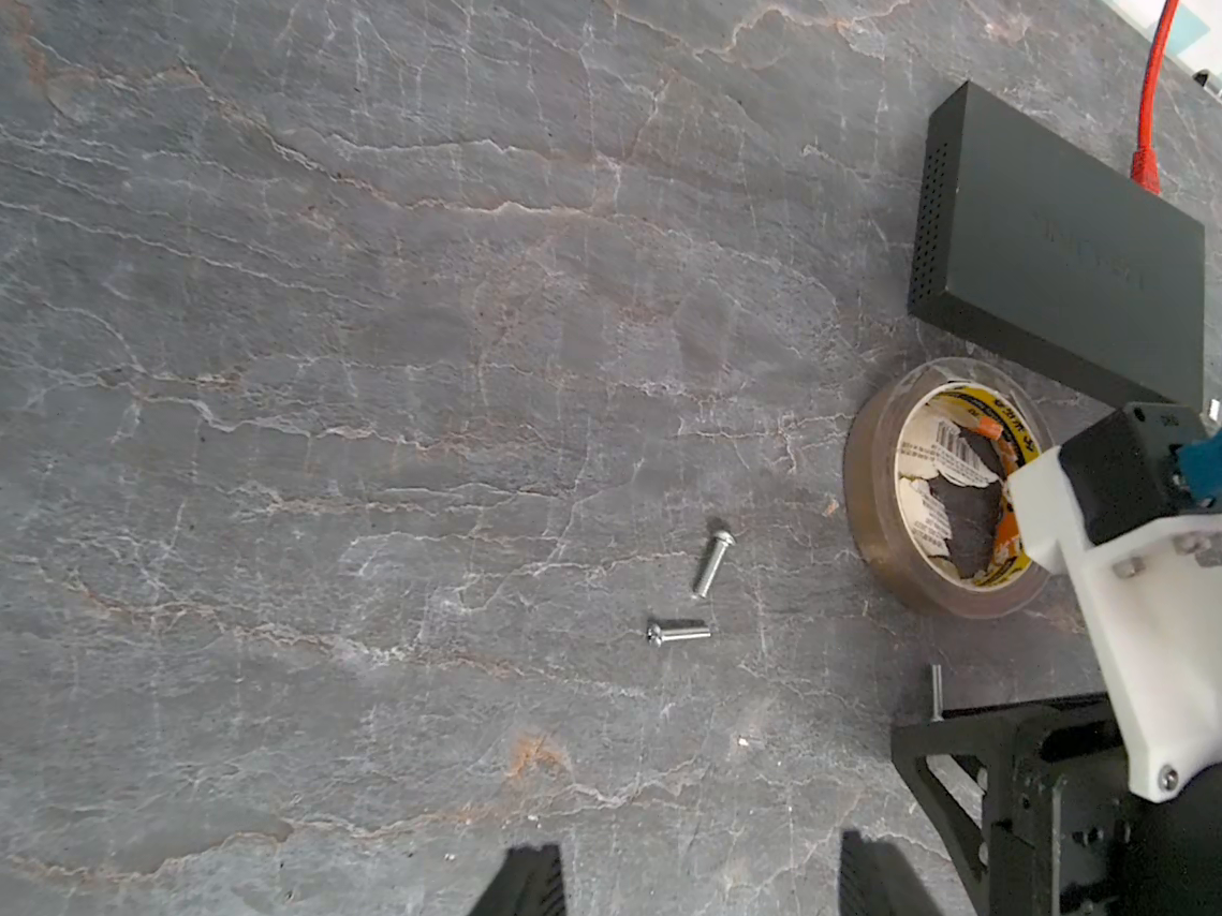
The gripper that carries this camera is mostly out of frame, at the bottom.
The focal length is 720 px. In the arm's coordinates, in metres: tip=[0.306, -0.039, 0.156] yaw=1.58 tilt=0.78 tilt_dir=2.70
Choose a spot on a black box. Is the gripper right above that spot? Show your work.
Black box: at (1057, 265)
Where the gripper would land: (508, 757)
Error right in the image ≈ 0.229 m
Error up in the image ≈ 0.188 m
Image right, in the arm's axes = (cos(yaw), sin(yaw)) = (cos(1.58), sin(1.58)) = (-0.009, 1.000)
Image up, in the arm's axes = (-sin(yaw), cos(yaw)) = (-1.000, -0.009)
Move = error right × image right + error up × image up = 0.229 × (-0.009, 1.000) + 0.188 × (-1.000, -0.009) = (-0.190, 0.227) m
Goal = tip + move = (0.306, -0.039) + (-0.190, 0.227) = (0.116, 0.188) m
Length of the move = √((-0.190)² + 0.227²) = 0.296 m
Lined up (within 0.02 m)? 0.296 ≥ 0.02, so no
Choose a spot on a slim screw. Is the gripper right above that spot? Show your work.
Slim screw: at (720, 537)
Where the gripper would land: (508, 757)
Error right in the image ≈ 0.072 m
Error up in the image ≈ 0.068 m
Image right, in the arm's axes = (cos(yaw), sin(yaw)) = (cos(1.58), sin(1.58)) = (-0.009, 1.000)
Image up, in the arm's axes = (-sin(yaw), cos(yaw)) = (-1.000, -0.009)
Move = error right × image right + error up × image up = 0.072 × (-0.009, 1.000) + 0.068 × (-1.000, -0.009) = (-0.069, 0.071) m
Goal = tip + move = (0.306, -0.039) + (-0.069, 0.071) = (0.237, 0.032) m
Length of the move = √((-0.069)² + 0.071²) = 0.099 m
Lined up (within 0.02 m)? 0.099 ≥ 0.02, so no
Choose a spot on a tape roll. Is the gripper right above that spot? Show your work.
Tape roll: at (985, 595)
Where the gripper would land: (508, 757)
Error right in the image ≈ 0.178 m
Error up in the image ≈ 0.049 m
Image right, in the arm's axes = (cos(yaw), sin(yaw)) = (cos(1.58), sin(1.58)) = (-0.009, 1.000)
Image up, in the arm's axes = (-sin(yaw), cos(yaw)) = (-1.000, -0.009)
Move = error right × image right + error up × image up = 0.178 × (-0.009, 1.000) + 0.049 × (-1.000, -0.009) = (-0.051, 0.178) m
Goal = tip + move = (0.306, -0.039) + (-0.051, 0.178) = (0.255, 0.139) m
Length of the move = √((-0.051)² + 0.178²) = 0.185 m
Lined up (within 0.02 m)? 0.185 ≥ 0.02, so no
